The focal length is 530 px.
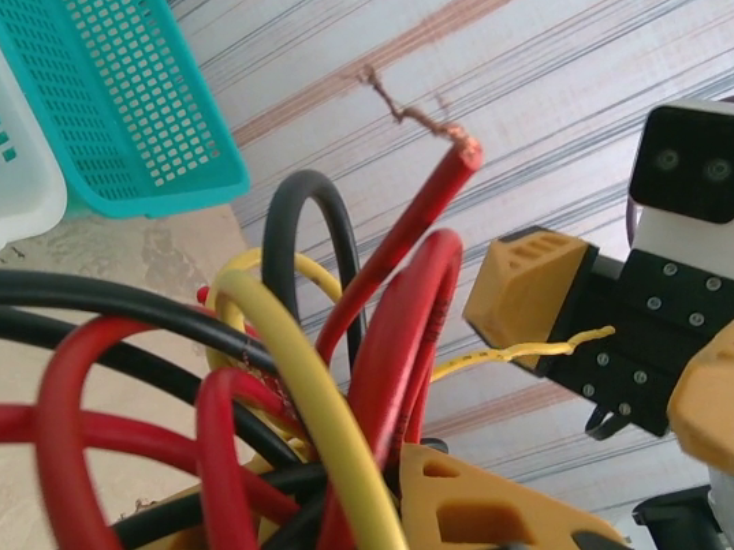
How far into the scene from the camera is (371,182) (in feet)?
2.501

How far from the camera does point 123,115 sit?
0.553 m

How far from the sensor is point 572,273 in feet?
0.738

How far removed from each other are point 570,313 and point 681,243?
0.051m

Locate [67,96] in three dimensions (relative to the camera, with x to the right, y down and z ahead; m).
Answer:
(-0.291, -0.174, 0.502)

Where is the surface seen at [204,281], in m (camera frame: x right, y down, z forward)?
(-0.186, 0.008, 0.603)

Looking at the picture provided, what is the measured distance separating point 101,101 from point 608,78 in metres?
0.600

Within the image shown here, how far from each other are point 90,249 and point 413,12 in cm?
51.0

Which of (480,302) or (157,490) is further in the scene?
(157,490)

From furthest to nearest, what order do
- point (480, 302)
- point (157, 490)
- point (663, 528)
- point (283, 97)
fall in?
point (283, 97) → point (663, 528) → point (157, 490) → point (480, 302)

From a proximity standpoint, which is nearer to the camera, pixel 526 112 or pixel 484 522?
pixel 484 522

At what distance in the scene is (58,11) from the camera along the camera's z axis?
0.535m

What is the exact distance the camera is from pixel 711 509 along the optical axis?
0.472m

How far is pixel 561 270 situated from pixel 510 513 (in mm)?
161

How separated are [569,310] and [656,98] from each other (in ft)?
1.854

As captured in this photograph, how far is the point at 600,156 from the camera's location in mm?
698

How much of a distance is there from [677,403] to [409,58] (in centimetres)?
66.1

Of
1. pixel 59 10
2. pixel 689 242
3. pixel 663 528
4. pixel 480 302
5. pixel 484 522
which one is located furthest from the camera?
pixel 59 10

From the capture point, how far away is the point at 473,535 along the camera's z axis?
7.3 cm

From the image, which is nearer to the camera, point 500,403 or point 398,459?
point 398,459

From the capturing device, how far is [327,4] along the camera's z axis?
72.4 cm

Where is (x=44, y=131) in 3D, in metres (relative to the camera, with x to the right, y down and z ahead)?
(-0.196, -0.087, 0.313)

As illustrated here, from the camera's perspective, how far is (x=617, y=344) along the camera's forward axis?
227mm
